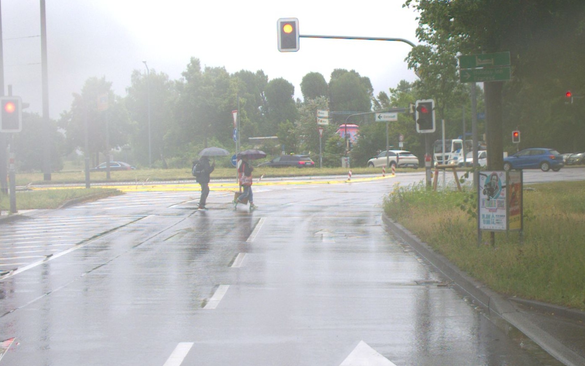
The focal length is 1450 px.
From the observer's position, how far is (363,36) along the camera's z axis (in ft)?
141

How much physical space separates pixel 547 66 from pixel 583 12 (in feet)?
5.06

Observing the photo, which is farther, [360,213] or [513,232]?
[360,213]

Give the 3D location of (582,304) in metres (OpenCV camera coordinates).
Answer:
(2.84, 1.18, 14.15)

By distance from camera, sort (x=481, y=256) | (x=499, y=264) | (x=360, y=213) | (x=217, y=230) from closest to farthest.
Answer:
1. (x=499, y=264)
2. (x=481, y=256)
3. (x=217, y=230)
4. (x=360, y=213)

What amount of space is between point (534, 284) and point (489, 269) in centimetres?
266

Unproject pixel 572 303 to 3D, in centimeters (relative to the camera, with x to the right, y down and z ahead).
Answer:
(276, 118, 1423)

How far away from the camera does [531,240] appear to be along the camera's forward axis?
18.7 meters

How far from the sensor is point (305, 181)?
62.9 m

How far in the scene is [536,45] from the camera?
76.1 feet

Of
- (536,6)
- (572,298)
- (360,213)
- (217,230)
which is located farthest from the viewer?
(360,213)

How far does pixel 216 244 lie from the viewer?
4100cm

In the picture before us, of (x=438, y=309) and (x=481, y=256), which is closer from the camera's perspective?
(x=481, y=256)

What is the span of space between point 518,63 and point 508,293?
6.23 m

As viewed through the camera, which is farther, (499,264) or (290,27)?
(290,27)

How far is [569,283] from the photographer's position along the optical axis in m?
15.2

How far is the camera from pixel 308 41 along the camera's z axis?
141ft

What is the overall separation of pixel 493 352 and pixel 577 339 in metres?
9.35

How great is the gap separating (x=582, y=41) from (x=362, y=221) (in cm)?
4187

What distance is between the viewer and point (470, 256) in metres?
20.3

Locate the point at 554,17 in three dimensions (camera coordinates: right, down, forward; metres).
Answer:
(4.26, -2.67, 23.51)

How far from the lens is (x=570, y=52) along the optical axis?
2561 cm

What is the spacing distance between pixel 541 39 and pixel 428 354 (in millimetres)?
18360
